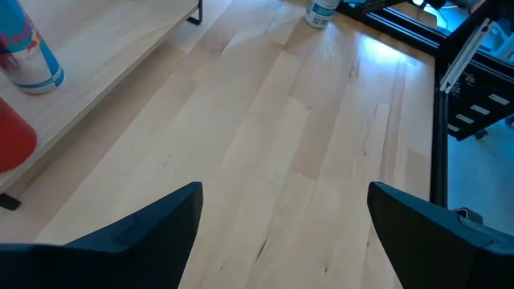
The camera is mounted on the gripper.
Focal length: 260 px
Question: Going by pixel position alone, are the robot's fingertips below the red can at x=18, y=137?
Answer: Yes.

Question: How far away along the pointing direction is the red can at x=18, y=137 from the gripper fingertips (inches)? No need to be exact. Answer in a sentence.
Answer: Depth-wise, along the approach, the red can at x=18, y=137 lies in front of the fingers by 6 inches.

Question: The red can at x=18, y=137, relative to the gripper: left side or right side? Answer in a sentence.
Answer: Relative to the end effector, the red can at x=18, y=137 falls on the left.

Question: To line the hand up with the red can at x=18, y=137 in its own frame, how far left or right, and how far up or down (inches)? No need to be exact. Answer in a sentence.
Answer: The sideways and vertical offset from the gripper's axis to the red can at x=18, y=137 is 10 inches to the left and 1 inch down.

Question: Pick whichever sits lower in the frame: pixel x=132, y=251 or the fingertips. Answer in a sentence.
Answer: In the frame, pixel x=132, y=251 appears lower than the fingertips.

